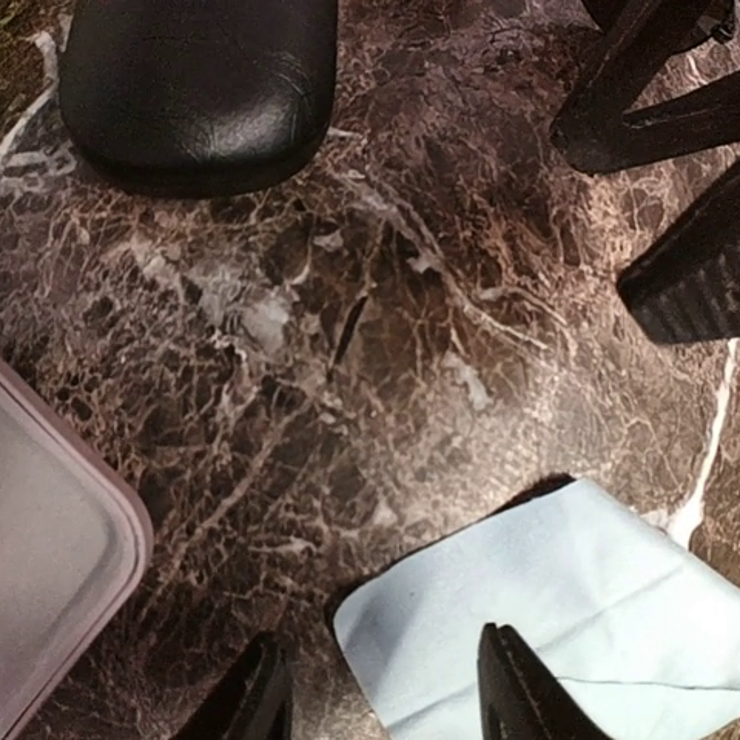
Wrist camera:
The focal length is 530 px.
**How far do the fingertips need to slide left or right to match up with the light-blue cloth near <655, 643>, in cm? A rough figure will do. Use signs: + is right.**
8

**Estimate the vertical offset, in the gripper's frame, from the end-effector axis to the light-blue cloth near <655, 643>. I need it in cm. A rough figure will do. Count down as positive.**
4

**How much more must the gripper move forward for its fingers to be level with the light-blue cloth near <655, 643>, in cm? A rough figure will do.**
2

